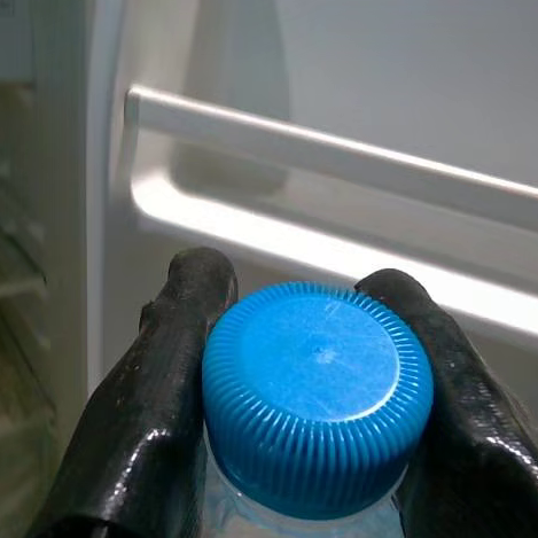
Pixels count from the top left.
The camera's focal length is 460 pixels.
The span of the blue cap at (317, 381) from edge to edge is 31mm.
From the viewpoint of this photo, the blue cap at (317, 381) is 62mm away.
